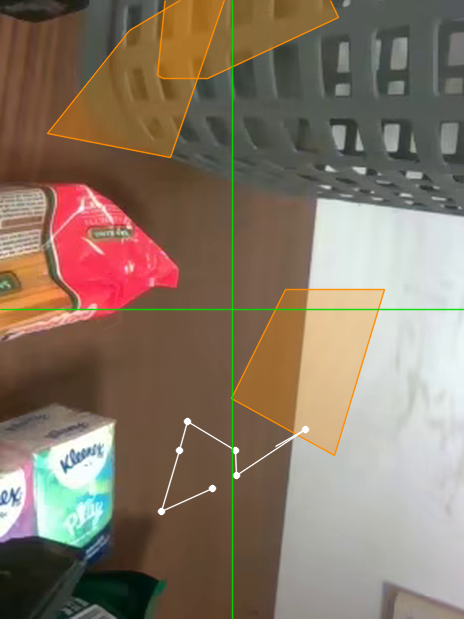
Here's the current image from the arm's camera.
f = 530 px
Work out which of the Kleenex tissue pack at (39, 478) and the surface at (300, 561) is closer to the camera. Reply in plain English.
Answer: Of the Kleenex tissue pack at (39, 478) and the surface at (300, 561), the one in front from the camera's view is the Kleenex tissue pack at (39, 478).
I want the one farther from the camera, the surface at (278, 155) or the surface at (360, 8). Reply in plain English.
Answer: Of the surface at (278, 155) and the surface at (360, 8), the one sitting further away is the surface at (278, 155).
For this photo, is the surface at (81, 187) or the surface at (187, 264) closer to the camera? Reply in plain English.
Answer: Of the surface at (81, 187) and the surface at (187, 264), nearest the camera position is the surface at (81, 187).
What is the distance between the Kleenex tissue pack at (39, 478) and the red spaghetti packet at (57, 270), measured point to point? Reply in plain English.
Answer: The red spaghetti packet at (57, 270) lies at a distance from the Kleenex tissue pack at (39, 478) of about 3.7 in.
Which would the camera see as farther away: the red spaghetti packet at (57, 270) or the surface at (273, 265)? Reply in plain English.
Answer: When the red spaghetti packet at (57, 270) and the surface at (273, 265) are compared by camera distance, the farther is the surface at (273, 265).
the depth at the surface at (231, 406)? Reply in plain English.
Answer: From the lens, the surface at (231, 406) is about 19.7 in away.
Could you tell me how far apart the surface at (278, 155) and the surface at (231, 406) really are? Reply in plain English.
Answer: A straight line from the surface at (278, 155) to the surface at (231, 406) would be 12.1 in long.
